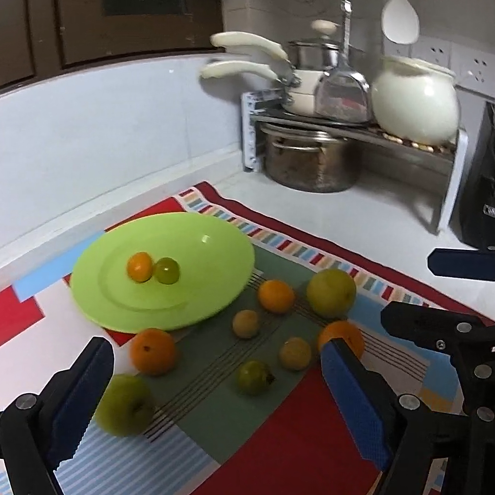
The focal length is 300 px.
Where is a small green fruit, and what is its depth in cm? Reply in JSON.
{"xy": [167, 270], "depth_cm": 32.3}
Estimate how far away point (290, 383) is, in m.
0.23
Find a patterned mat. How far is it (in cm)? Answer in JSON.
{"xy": [269, 480], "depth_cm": 16.6}
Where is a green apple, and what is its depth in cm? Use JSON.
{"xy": [124, 405], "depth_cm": 18.2}
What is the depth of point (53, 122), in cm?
31.7
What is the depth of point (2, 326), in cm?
29.0
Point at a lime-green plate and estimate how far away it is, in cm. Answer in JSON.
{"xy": [215, 241], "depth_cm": 38.5}
